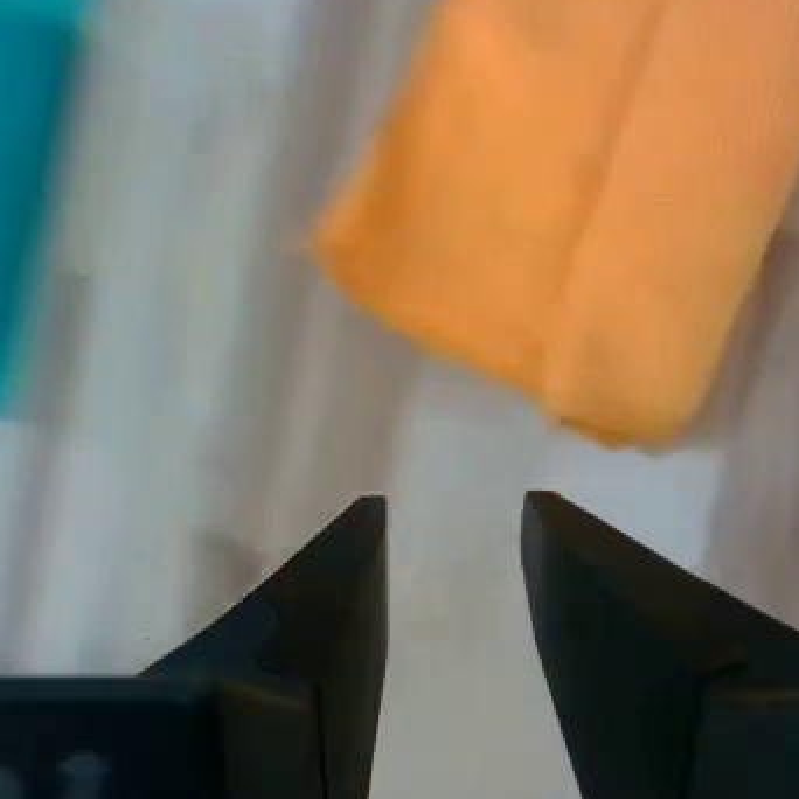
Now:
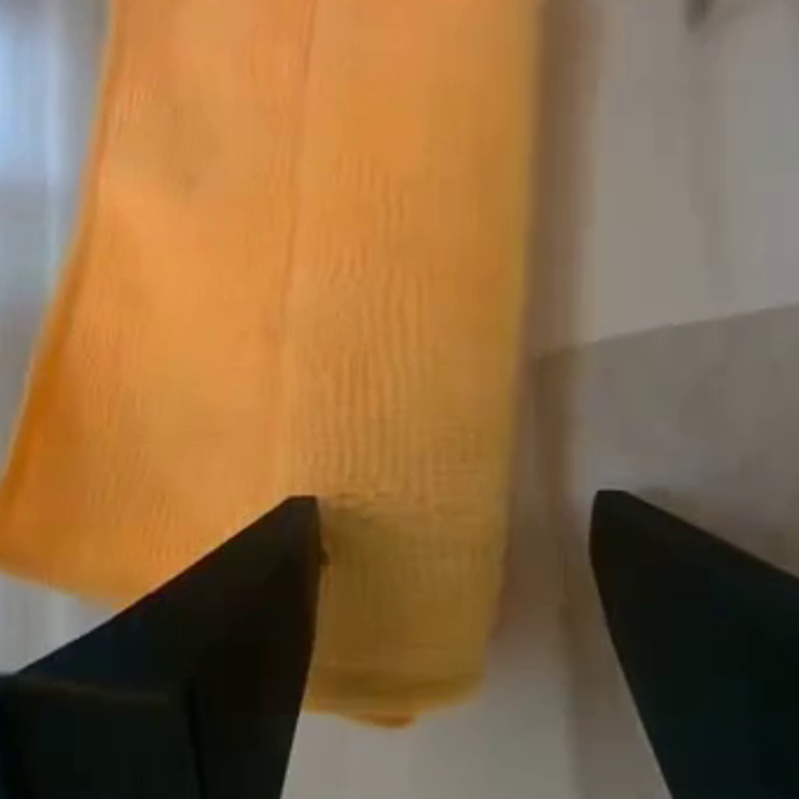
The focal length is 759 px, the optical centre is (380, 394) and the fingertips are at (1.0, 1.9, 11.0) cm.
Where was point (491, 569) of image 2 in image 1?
[711, 359]
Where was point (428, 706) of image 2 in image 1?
[632, 447]
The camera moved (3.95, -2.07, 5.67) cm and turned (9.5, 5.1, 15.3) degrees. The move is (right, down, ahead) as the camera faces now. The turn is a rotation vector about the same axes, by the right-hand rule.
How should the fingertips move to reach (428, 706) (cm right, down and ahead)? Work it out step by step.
Same point in image 1: (632, 447)
Lens distortion: small
Without the rotation = (632, 447) rotated by (-9.5, -5.1, -15.3) degrees = (585, 512)
Shift in y = 512 - 706 = -194 px
Pixels from centre = 512 - 394 = 118 px
Depth = (focal length * move down - pixels from centre * move ahead) / shift = (759 * (-2.07) - 118 * 5.67) / (-194) = (-1571.13 - 669.06) / (-194) = -2240.19 / (-194) = 11.5 cm
Right of the camera = (x - centre x) * depth / focal length = (428 - 380) * 11.5 / 759 = 0.7 cm
Down from the camera = (y - centre y) * depth / focal length = (706 - 394) * 11.5 / 759 = 4.7 cm
Offset = (right, down, depth) - fingertips = (0.7, 4.7, 11.5) - (1.0, 1.9, 11.0) = (-0.3, 2.8, 0.5) cm
If I closed now, would that point be between the fingertips? no
